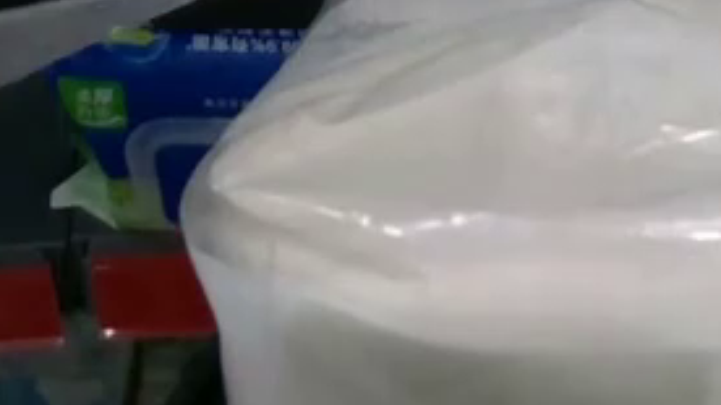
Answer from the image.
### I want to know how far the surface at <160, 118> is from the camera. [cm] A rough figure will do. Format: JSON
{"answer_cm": 33}

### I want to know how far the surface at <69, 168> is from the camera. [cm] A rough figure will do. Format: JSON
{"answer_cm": 43}

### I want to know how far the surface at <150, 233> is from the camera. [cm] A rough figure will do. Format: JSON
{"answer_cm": 39}

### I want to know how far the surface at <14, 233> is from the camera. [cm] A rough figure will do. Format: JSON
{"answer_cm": 40}

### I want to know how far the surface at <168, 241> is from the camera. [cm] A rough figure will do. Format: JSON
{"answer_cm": 39}

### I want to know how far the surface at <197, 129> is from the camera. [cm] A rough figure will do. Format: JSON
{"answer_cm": 34}

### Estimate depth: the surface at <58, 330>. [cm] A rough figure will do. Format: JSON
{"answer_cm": 40}

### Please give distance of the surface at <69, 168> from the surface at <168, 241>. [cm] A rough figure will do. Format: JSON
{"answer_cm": 7}

